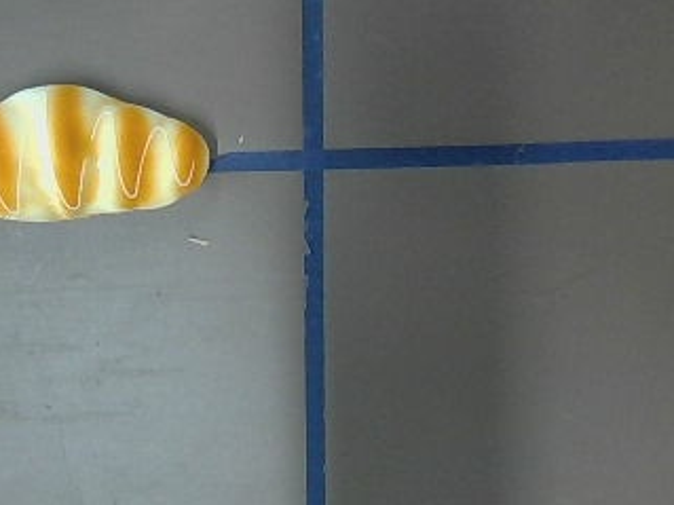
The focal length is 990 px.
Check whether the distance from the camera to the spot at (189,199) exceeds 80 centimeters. No.
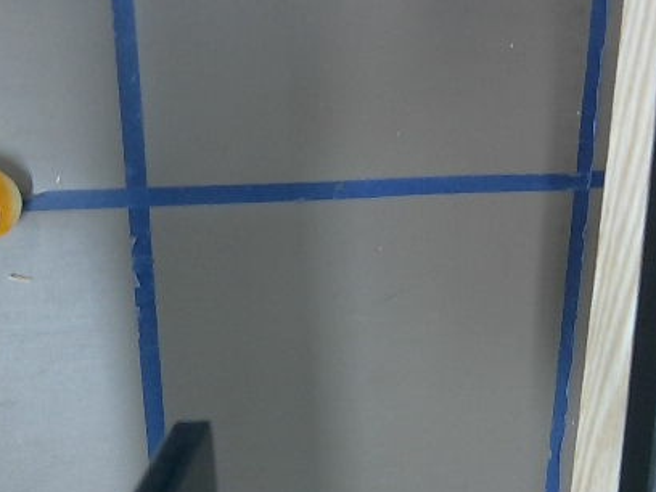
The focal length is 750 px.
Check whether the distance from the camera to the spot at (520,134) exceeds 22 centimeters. Yes.
